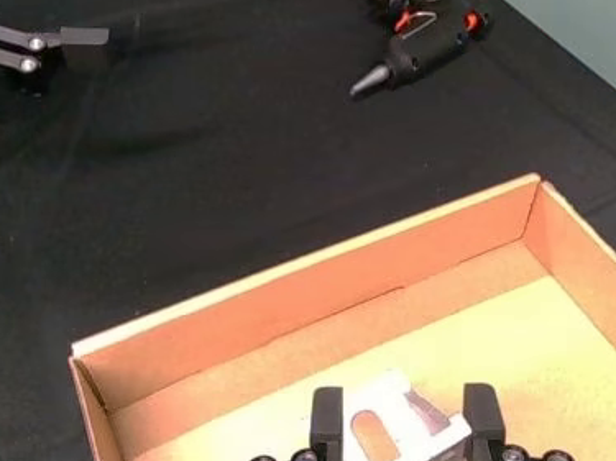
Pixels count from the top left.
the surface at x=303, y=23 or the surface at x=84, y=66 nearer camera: the surface at x=84, y=66
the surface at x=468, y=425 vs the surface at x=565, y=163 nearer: the surface at x=468, y=425
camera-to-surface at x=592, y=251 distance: 10.3 inches
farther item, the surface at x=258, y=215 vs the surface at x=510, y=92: the surface at x=510, y=92
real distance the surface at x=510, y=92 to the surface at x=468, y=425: 10.9 inches
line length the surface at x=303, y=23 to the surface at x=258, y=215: 6.8 inches
